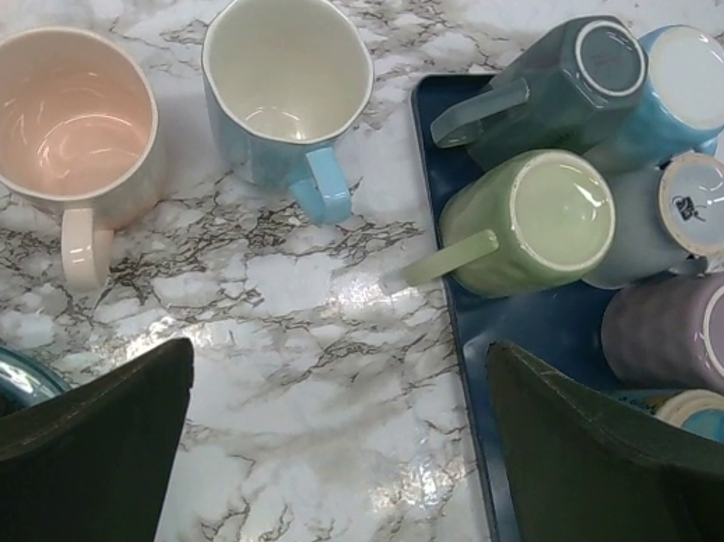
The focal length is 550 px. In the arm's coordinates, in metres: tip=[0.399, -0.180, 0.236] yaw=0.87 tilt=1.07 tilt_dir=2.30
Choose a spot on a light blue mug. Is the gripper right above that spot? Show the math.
Light blue mug: pixel (688, 102)
Where the gripper would land: (268, 370)
Error right in the image ≈ 0.258 m
Error up in the image ≈ 0.170 m
Image right, in the arm's axes = (cos(yaw), sin(yaw)) = (cos(0.87), sin(0.87)) = (0.645, 0.764)
Image up, in the arm's axes = (-sin(yaw), cos(yaw)) = (-0.764, 0.645)
Move = error right · image right + error up · image up = 0.258 · (0.645, 0.764) + 0.170 · (-0.764, 0.645) = (0.037, 0.307) m
New position = tip + move = (0.399, -0.180) + (0.037, 0.307) = (0.436, 0.127) m
Distance to move = √(0.037² + 0.307²) = 0.309 m
Lined up (within 0.02 m)? 0.309 ≥ 0.02, so no
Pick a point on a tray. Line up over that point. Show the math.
Tray: pixel (555, 323)
Where the gripper would land: (268, 370)
Error right in the image ≈ 0.212 m
Error up in the image ≈ 0.035 m
Image right, in the arm's axes = (cos(yaw), sin(yaw)) = (cos(0.87), sin(0.87)) = (0.645, 0.764)
Image up, in the arm's axes = (-sin(yaw), cos(yaw)) = (-0.764, 0.645)
Move = error right · image right + error up · image up = 0.212 · (0.645, 0.764) + 0.035 · (-0.764, 0.645) = (0.110, 0.185) m
New position = tip + move = (0.399, -0.180) + (0.110, 0.185) = (0.509, 0.005) m
Distance to move = √(0.110² + 0.185²) = 0.215 m
Lined up to begin with (within 0.02 m)? 0.215 ≥ 0.02, so no
